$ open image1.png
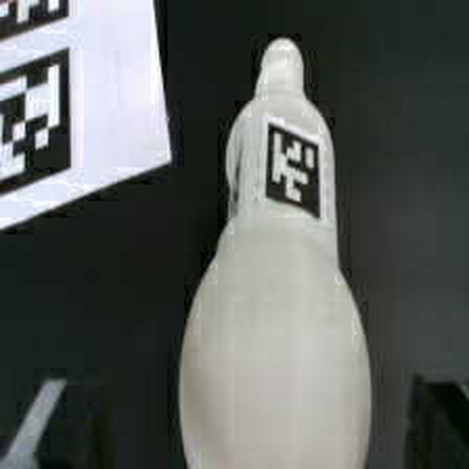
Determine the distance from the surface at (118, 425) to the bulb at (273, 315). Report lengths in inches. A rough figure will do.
3
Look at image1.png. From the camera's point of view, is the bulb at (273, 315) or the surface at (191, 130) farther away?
surface at (191, 130)
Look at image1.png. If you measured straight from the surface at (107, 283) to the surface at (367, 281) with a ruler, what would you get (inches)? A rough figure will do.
5
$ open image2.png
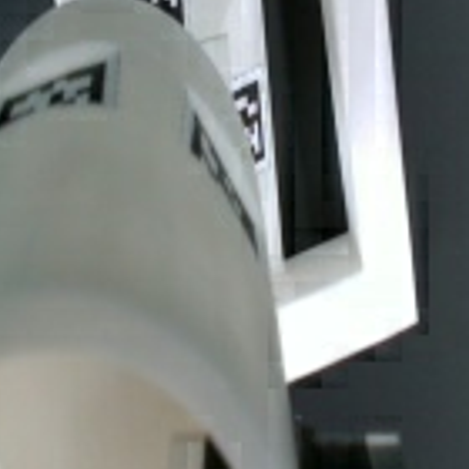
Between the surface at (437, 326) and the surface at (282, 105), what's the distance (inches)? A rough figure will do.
4
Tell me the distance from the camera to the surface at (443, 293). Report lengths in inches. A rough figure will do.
10
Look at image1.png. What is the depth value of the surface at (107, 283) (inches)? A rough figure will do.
6
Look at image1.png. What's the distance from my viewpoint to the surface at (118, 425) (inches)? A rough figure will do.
5
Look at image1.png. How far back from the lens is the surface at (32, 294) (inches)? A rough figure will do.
6
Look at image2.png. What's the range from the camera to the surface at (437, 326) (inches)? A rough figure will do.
10
